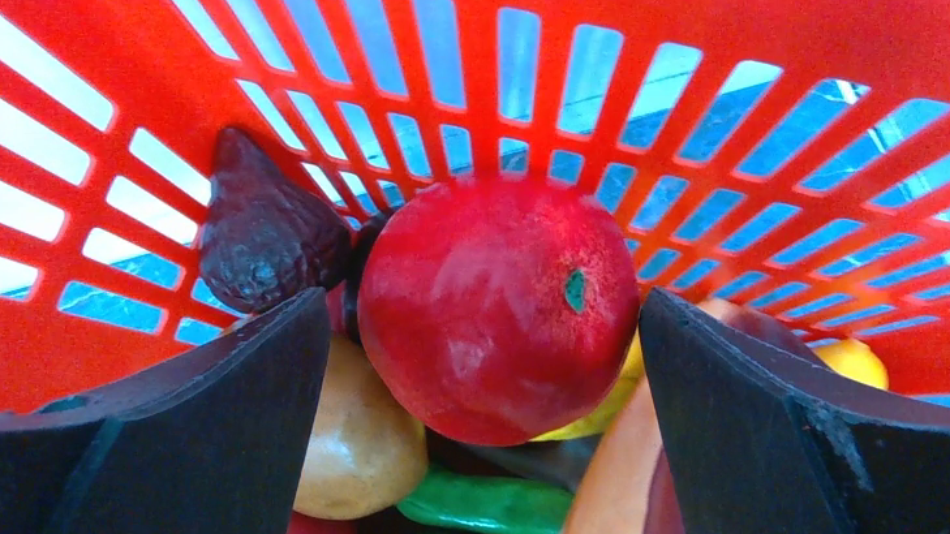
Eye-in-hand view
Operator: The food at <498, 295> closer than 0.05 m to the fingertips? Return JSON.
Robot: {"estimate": true}
